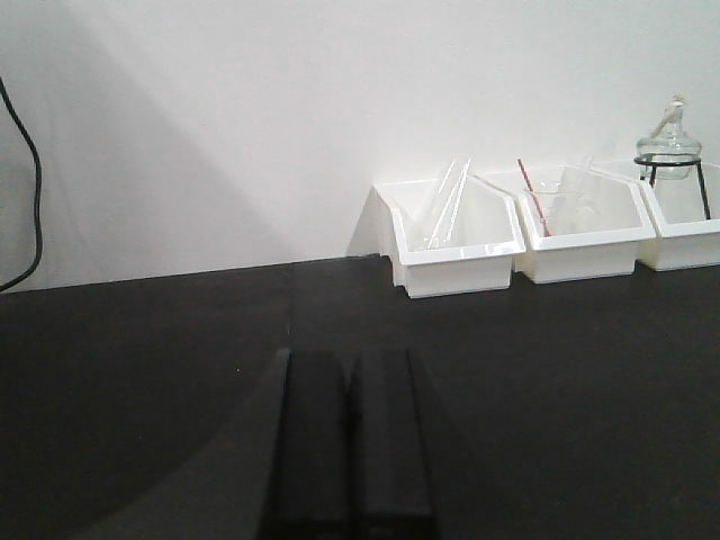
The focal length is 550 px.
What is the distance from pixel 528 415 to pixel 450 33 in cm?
57.3

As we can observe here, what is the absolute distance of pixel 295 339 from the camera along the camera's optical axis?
612 millimetres

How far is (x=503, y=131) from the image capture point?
85.6 cm

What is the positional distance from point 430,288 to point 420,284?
0.014 meters

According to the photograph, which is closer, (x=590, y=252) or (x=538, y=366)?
(x=538, y=366)

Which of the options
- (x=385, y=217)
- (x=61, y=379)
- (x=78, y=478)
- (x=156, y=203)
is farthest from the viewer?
(x=156, y=203)

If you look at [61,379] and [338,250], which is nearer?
[61,379]

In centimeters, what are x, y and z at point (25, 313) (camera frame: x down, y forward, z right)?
(9.4, 76.1, -44.0)

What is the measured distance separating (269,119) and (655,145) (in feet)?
1.739

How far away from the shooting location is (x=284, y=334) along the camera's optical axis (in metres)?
0.624

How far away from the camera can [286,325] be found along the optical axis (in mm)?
647

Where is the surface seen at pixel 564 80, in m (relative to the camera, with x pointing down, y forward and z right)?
(-0.247, 0.843, 0.325)

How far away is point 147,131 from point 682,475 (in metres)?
0.743

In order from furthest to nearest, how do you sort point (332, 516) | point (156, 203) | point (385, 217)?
point (156, 203) > point (385, 217) > point (332, 516)

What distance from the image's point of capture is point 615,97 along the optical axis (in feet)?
2.819

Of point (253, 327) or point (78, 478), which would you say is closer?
point (78, 478)

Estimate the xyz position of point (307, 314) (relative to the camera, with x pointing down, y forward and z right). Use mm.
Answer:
(85, 671, -49)

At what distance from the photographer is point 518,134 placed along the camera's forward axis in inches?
33.84

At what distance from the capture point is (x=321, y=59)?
0.801 metres

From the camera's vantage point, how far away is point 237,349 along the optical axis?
0.599 m

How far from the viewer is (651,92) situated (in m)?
0.864

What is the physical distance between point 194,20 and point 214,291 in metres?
0.377

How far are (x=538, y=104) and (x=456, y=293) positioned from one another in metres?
0.352
